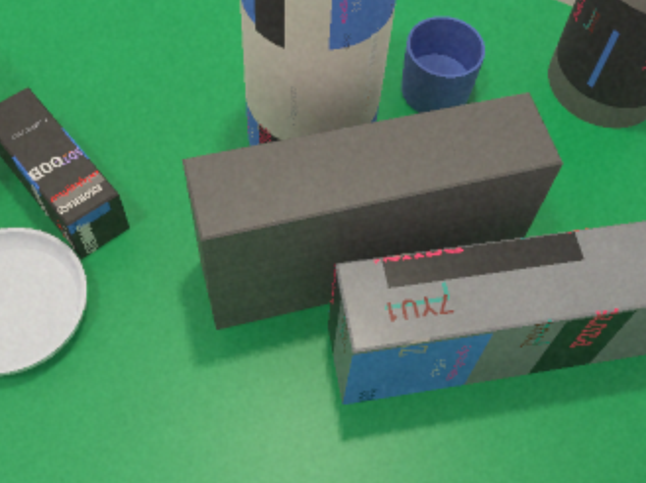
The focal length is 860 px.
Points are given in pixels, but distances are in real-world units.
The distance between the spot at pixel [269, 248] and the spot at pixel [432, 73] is 11.9 cm.
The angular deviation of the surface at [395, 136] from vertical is 90 degrees.
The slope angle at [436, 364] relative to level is 90 degrees.
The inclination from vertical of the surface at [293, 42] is 0 degrees.
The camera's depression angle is 62 degrees.
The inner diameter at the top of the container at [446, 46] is 3.1 cm.
